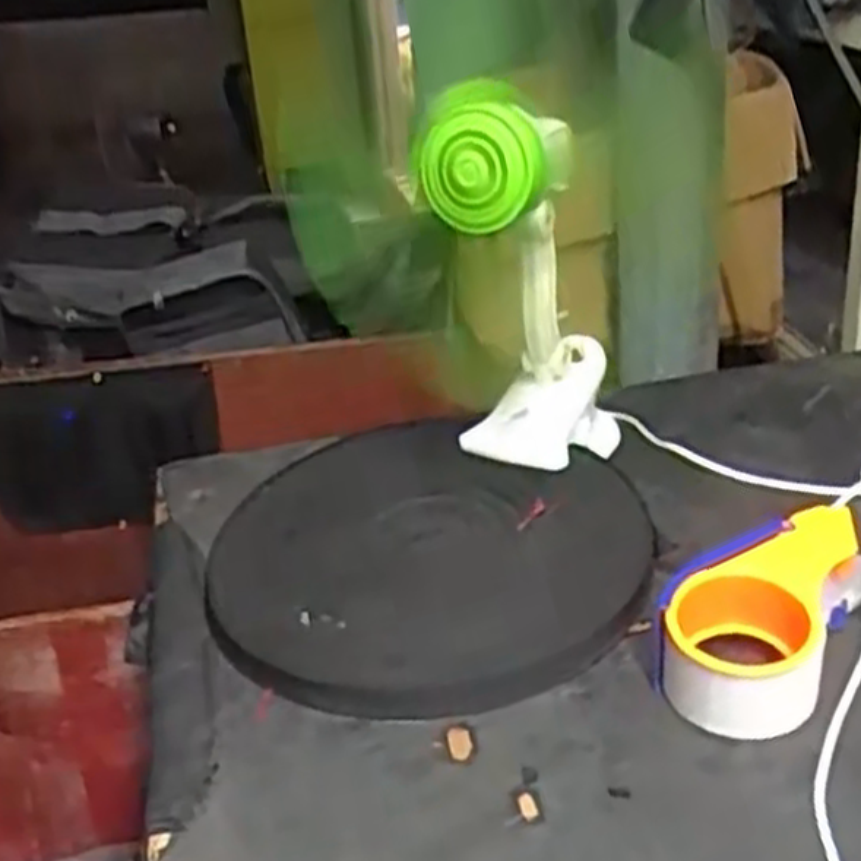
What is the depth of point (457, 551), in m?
0.676
